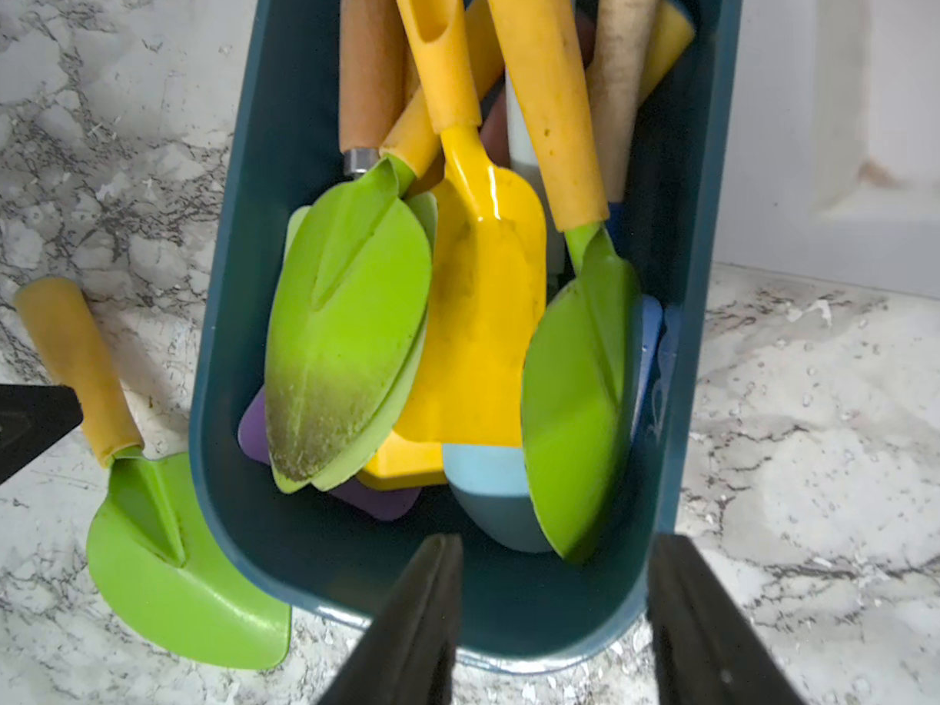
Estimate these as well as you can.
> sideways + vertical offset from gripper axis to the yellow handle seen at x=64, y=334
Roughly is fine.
23 cm left, then 5 cm down.
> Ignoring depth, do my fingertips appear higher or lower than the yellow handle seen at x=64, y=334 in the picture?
Lower.
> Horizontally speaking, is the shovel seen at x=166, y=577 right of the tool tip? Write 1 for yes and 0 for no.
0
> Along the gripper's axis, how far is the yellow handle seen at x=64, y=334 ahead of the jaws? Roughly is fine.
15 cm.
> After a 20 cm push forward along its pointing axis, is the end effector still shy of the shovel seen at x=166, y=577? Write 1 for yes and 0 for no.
0
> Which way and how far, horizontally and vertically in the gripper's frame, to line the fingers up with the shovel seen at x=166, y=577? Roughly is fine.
16 cm left, then 12 cm down.
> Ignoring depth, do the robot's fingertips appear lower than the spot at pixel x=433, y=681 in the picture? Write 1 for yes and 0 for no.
0.
